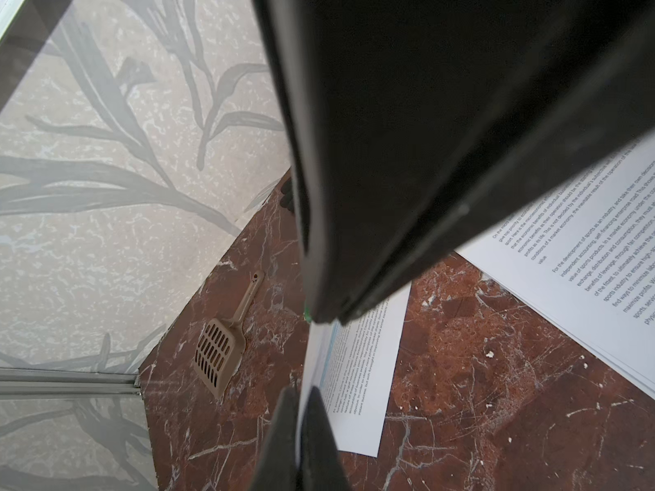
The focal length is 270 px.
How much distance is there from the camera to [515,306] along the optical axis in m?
0.286

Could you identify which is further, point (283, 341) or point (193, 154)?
point (193, 154)

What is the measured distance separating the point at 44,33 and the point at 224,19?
0.697 ft

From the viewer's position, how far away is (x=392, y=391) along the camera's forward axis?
310mm

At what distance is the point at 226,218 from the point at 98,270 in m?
0.229

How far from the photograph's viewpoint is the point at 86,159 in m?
0.351

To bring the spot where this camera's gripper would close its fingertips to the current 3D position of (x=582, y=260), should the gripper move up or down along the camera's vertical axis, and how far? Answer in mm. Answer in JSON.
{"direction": "up", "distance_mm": 38}

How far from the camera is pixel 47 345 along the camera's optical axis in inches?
16.99

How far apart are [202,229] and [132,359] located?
1.026ft

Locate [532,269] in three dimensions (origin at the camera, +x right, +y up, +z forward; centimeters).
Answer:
(19.8, -2.2, 29.0)

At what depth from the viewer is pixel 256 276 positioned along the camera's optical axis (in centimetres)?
46.6

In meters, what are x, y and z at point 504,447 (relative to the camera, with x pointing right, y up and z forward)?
(0.150, -0.164, 0.254)

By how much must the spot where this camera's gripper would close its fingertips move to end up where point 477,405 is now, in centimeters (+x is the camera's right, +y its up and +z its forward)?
(14.7, -9.0, 17.8)

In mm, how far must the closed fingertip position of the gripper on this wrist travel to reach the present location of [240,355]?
371

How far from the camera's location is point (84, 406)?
479 millimetres

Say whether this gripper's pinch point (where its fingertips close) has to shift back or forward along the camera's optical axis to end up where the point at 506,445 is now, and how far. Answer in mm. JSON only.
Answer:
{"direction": "forward", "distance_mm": 159}

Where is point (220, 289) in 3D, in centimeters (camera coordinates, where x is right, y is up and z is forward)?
(-20.6, -7.9, 50.7)

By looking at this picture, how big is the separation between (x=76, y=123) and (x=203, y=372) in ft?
1.258

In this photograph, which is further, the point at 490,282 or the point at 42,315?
the point at 42,315

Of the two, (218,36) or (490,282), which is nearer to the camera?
(490,282)

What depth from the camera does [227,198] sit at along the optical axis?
0.511 meters

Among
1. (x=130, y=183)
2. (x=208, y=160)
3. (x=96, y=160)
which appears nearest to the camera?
(x=96, y=160)

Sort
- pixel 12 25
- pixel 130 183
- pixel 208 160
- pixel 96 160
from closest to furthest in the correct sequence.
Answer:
pixel 12 25
pixel 96 160
pixel 130 183
pixel 208 160

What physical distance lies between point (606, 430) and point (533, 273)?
12.1 cm

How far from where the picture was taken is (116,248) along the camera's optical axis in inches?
16.95

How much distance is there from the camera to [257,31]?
16.10 inches

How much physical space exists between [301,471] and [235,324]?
0.418 m
